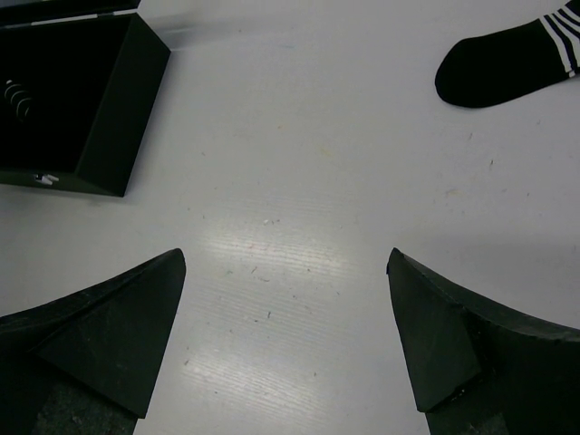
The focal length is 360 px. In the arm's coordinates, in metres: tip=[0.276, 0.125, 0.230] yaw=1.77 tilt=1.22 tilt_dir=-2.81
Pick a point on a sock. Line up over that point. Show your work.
Sock: at (490, 70)
Spot straight below the gripper: (369, 302)
Error right in the image ≈ 0.142 m
Error up in the image ≈ 0.234 m
Image right, in the arm's axes = (cos(yaw), sin(yaw)) = (cos(1.77), sin(1.77)) = (-0.198, 0.980)
Image up, in the arm's axes = (-sin(yaw), cos(yaw)) = (-0.980, -0.198)
Move = error right * image right + error up * image up = 0.142 * (-0.198, 0.980) + 0.234 * (-0.980, -0.198) = (-0.257, 0.093) m
New position = tip + move = (0.276, 0.125) + (-0.257, 0.093) = (0.019, 0.218) m
Length of the move = sqrt((-0.257)^2 + 0.093^2) = 0.273 m
Lined up before moving (within 0.02 m)? 0.273 >= 0.02, so no
